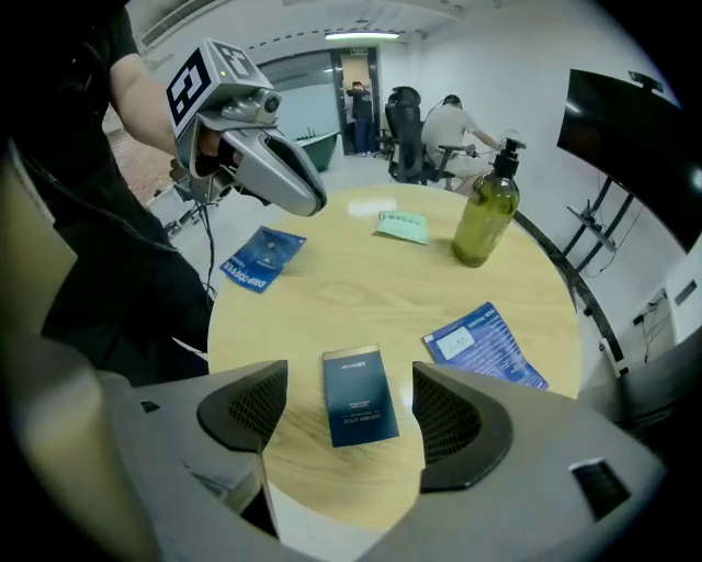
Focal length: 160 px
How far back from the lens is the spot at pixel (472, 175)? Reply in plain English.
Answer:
Its depth is about 1.80 m.
